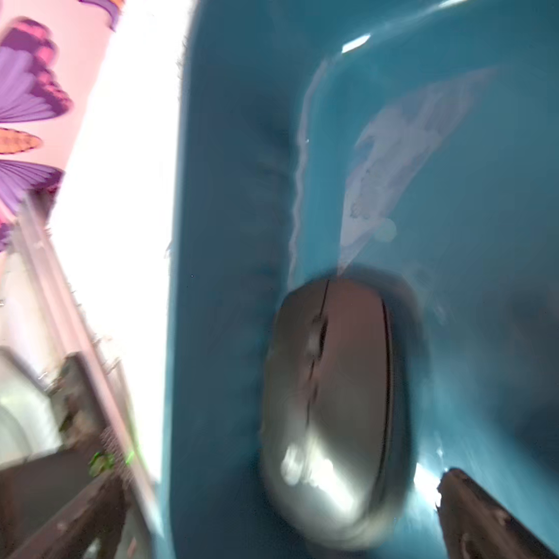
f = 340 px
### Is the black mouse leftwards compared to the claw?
No

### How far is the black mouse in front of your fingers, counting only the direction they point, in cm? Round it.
Something like 3 centimetres.

